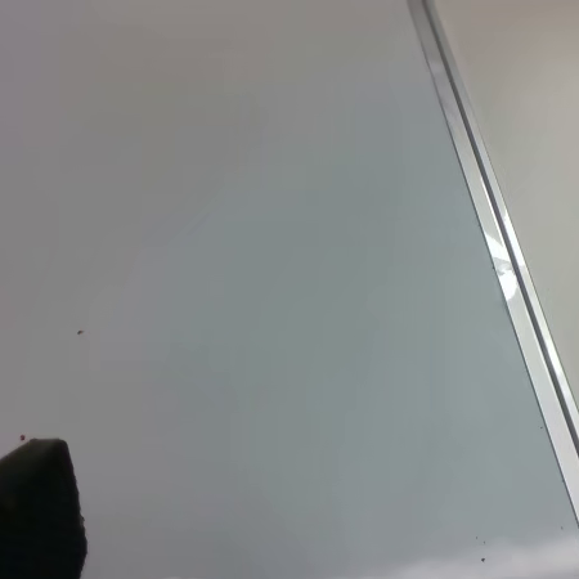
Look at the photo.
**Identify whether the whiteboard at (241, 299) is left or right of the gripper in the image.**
left

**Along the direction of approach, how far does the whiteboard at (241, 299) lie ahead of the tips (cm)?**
30.1

